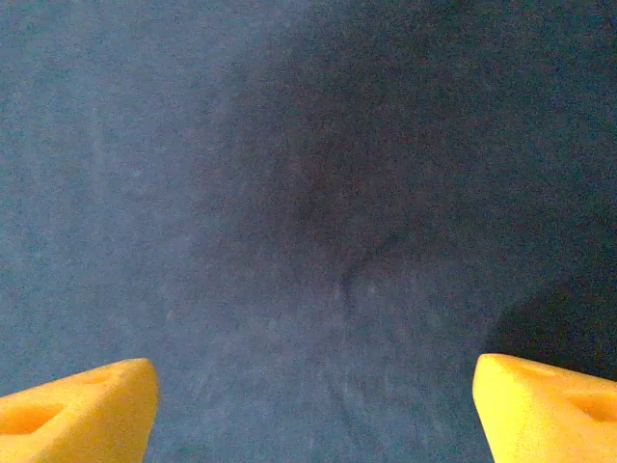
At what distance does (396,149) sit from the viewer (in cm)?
10.8

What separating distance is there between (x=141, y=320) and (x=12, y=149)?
14.5cm

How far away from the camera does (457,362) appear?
101 millimetres

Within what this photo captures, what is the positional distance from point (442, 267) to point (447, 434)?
0.046 meters

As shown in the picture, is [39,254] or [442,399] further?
[39,254]

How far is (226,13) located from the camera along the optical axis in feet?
0.455

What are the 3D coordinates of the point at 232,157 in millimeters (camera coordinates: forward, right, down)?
(138, -29, -27)

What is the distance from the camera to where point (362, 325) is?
11.4 centimetres

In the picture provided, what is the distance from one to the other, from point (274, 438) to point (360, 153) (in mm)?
101

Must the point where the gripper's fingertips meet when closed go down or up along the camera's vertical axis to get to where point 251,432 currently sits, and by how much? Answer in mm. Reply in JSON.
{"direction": "down", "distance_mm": 37}

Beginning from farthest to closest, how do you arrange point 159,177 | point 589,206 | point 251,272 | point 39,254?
point 39,254
point 159,177
point 251,272
point 589,206

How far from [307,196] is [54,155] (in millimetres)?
156

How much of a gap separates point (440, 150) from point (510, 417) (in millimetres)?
66

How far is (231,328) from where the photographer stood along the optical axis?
0.139 meters

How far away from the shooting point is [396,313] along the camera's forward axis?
0.357ft

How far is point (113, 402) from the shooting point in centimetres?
7.5

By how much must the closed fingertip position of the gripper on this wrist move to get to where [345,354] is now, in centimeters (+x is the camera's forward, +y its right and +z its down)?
(2.3, 0.9, 0.3)

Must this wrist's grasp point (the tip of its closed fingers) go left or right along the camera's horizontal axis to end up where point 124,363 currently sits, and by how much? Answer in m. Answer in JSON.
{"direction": "left", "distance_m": 0.044}

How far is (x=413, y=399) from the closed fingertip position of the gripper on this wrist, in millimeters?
33

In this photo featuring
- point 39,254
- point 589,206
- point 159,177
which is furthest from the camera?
point 39,254

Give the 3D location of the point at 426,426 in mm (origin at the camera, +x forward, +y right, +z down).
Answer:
(105, 32, 55)

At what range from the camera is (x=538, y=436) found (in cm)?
6.9

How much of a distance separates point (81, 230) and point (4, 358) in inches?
4.45

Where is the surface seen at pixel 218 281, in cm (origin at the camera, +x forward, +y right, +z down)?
(14.2, -3.5, 1.9)

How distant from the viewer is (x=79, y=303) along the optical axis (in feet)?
0.612

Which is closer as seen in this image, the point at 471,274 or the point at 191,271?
the point at 471,274
